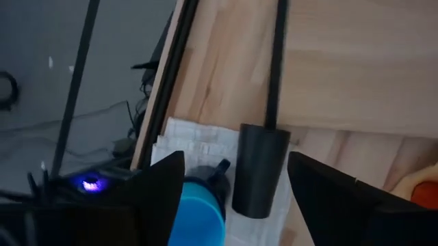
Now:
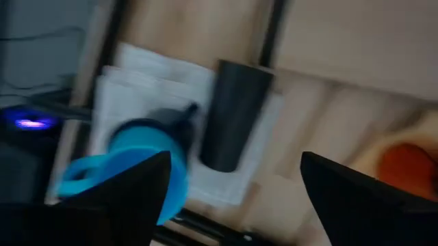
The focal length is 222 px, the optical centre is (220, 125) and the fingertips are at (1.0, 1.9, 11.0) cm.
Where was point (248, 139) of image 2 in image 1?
[276, 189]
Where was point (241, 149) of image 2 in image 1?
[271, 197]
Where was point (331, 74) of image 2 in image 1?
[335, 124]
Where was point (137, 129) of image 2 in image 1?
[183, 184]
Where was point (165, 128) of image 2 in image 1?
[203, 183]
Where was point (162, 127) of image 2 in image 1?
[200, 182]
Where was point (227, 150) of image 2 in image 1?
[257, 198]
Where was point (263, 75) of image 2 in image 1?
[280, 133]
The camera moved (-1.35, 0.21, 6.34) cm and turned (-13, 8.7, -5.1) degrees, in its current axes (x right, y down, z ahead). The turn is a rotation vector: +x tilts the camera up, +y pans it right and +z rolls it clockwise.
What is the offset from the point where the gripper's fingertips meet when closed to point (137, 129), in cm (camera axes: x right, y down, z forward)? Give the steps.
Match in image 1: (183, 184)
Lens distortion: small
Without the rotation = (183, 184) rotated by (13, -8.7, 5.1) degrees = (146, 128)
Parallax in x = 146 − 137 = 9 px, too small to triangulate
Depth by eye ≈ 24.0 cm
Right of the camera = (x − centre x) × depth / focal length = (137 − 220) × 24.0 / 222 = -9.0 cm
Down from the camera = (y − centre y) × depth / focal length = (129 − 125) × 24.0 / 222 = 0.4 cm
From the fingertips = (right, down, depth) − fingertips = (-9.0, 0.4, 24.0) − (1.0, 1.9, 11.0) = (-10.0, -1.5, 13.0) cm
Between the fingers? no
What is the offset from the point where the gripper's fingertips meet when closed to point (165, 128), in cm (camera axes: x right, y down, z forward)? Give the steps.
Match in image 1: (203, 183)
Lens distortion: small
Without the rotation = (203, 183) rotated by (13, -8.7, 5.1) degrees = (167, 129)
Parallax in x = 167 − 165 = 2 px, too small to triangulate
Depth by eye ≈ 26.0 cm
Right of the camera = (x − centre x) × depth / focal length = (165 − 220) × 26.0 / 222 = -6.4 cm
Down from the camera = (y − centre y) × depth / focal length = (128 − 125) × 26.0 / 222 = 0.4 cm
From the fingertips = (right, down, depth) − fingertips = (-6.4, 0.4, 26.0) − (1.0, 1.9, 11.0) = (-7.4, -1.5, 15.0) cm
Between the fingers? no
